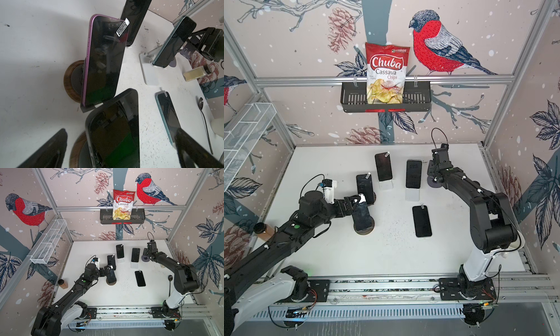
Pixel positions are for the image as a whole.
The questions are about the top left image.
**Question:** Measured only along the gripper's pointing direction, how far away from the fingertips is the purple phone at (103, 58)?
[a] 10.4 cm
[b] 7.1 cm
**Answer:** a

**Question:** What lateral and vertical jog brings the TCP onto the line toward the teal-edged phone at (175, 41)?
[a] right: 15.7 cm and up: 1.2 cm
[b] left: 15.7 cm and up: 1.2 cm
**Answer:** a

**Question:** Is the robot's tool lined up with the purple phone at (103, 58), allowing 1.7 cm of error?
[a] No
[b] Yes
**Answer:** a

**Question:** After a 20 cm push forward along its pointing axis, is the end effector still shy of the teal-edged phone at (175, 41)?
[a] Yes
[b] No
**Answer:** a

